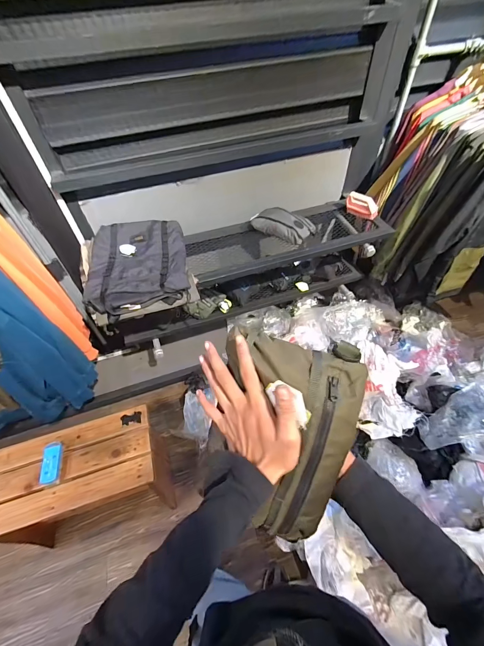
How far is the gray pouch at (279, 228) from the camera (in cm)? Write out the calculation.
Endpoints: (256, 214), (313, 235)
Physical size: about 25.7 cm
Apparent size = sqrt((313 - 256)^2 + (235 - 214)^2) = 61 px
Focal length: about 290 px
Depth = focal length * physical size / apparent size = 290 * 25.7 / 61 = 122.2 cm
